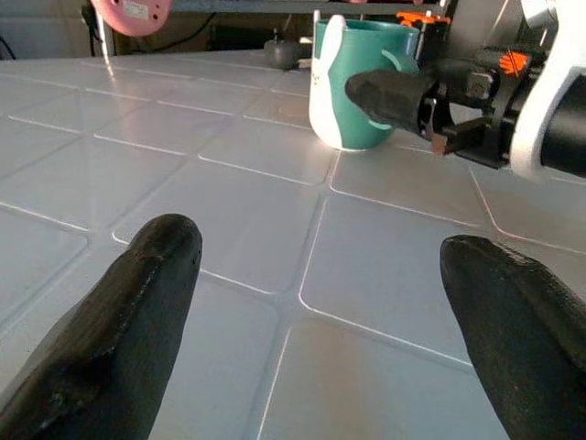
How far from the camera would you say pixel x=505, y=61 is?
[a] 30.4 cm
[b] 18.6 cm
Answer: b
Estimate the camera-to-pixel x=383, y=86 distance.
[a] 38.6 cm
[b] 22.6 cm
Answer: b
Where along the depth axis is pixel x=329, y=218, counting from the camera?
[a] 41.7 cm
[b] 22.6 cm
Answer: b
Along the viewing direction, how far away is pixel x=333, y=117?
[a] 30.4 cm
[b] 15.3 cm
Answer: a
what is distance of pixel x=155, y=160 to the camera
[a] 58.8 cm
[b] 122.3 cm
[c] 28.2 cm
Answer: c
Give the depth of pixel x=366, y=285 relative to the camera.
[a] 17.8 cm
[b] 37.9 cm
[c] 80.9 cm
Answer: a
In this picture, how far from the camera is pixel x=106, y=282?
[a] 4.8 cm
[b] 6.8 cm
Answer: b
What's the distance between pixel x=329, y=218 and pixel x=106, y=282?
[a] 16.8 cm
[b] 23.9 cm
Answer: a
